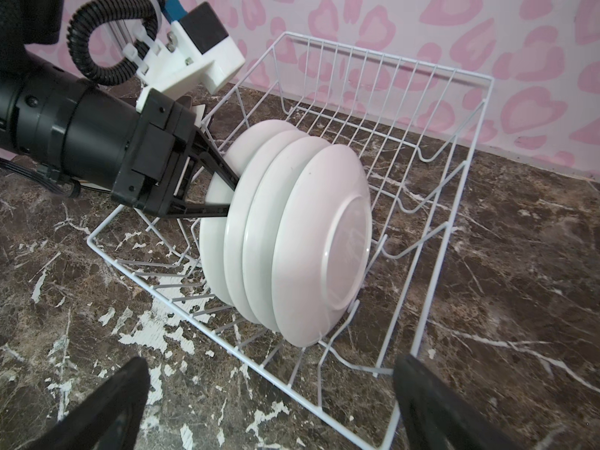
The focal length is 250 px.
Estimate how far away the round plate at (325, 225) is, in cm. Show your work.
True size ≈ 18.2 cm
Opposite edges: (302, 346), (342, 145)
Size in the image = sqrt((342 - 302)^2 + (346 - 145)^2) = 205 px
Depth = focal length * true size / size in the image = 250 * 18.2 / 205 = 22.2 cm
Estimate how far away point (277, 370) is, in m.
0.304
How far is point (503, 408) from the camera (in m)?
0.270
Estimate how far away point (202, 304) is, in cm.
34.8
